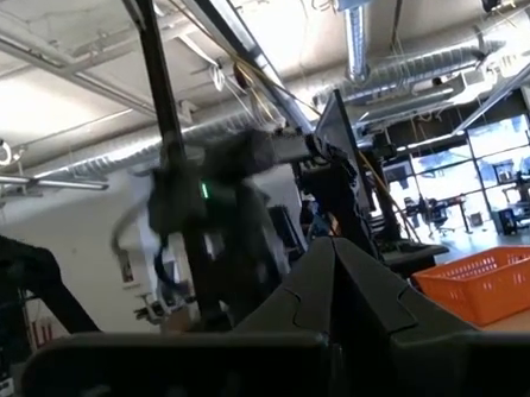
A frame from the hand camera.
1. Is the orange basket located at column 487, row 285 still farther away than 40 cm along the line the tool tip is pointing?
no
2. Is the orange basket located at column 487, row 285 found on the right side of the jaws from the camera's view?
yes
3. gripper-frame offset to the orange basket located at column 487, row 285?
20.6 cm to the right / 20.8 cm down / 27.7 cm forward
